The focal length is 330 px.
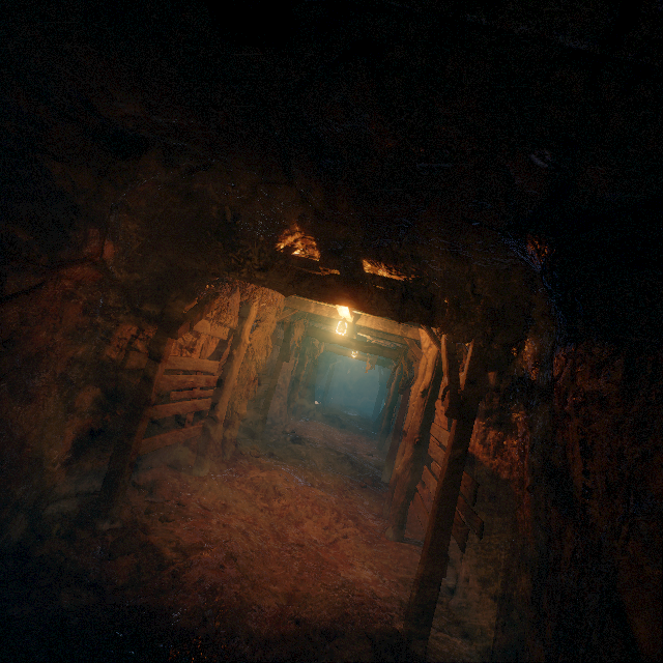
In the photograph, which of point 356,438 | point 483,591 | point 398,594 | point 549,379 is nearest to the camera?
point 549,379

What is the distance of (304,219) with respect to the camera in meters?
4.11

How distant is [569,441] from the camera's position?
110 inches

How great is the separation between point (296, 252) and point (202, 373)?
3.15 meters

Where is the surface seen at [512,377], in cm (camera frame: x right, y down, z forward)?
(232, 59, 425)

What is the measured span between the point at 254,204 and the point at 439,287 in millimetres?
2699

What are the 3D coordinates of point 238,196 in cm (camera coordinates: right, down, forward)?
(-110, -161, 395)

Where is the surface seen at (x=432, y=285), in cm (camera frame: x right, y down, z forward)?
(143, -65, 468)

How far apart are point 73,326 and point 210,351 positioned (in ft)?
11.0

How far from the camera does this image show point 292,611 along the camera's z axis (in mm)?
3883

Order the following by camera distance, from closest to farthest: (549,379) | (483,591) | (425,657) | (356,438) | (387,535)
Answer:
(549,379), (425,657), (483,591), (387,535), (356,438)

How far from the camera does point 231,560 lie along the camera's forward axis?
14.3ft

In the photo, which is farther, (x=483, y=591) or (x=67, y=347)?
(x=483, y=591)

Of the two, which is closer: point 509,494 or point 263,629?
point 263,629

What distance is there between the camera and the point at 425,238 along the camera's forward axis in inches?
146

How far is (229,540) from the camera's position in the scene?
15.7 ft

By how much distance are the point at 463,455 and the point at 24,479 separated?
504 cm

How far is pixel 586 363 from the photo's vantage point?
2.63 m

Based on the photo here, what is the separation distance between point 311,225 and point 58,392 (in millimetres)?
3596

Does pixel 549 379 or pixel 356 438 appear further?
pixel 356 438

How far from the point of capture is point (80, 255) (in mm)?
3420

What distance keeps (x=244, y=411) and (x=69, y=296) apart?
5.22 m

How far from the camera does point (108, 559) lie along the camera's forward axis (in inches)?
153
